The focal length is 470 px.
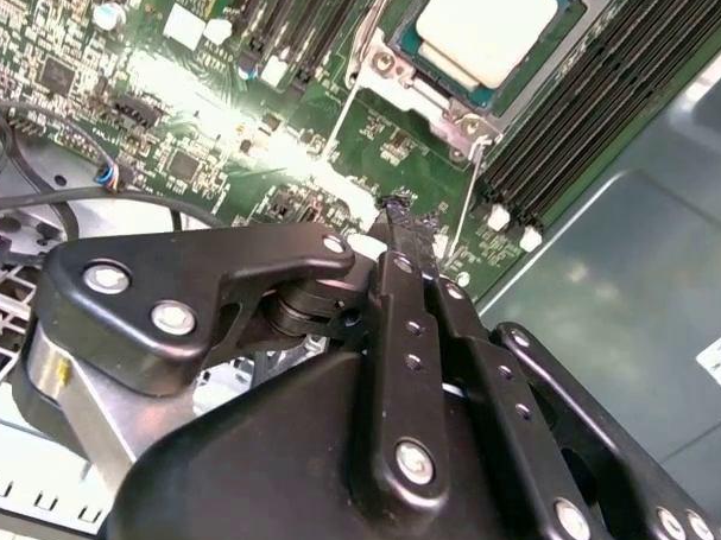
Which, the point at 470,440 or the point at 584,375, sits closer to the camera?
the point at 470,440

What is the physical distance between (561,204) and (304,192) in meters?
0.122

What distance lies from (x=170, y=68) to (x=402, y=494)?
0.192m

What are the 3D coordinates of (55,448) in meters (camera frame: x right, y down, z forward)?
(-0.123, 0.072, 0.189)

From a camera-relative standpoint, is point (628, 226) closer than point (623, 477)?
No

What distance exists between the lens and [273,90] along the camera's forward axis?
0.196m

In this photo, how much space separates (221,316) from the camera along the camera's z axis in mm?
96

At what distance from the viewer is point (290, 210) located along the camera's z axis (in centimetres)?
22.6

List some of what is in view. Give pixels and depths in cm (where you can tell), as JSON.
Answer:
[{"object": "green motherboard", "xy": [220, 106], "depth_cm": 19.9}, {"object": "thin silvery wire lever", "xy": [468, 199]}, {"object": "silver-topped square cpu", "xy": [491, 32], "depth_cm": 17.9}]

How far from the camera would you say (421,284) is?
0.388ft

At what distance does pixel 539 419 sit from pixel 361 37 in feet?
0.521

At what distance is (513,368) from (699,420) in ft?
0.262

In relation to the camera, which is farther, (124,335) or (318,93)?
(318,93)

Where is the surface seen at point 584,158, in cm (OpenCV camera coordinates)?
(10.2, -5.1, 21.3)

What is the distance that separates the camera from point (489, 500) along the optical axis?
0.070m

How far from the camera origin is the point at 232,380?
179 mm

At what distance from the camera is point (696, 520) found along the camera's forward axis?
8.4 centimetres

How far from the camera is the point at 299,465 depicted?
6.1 centimetres
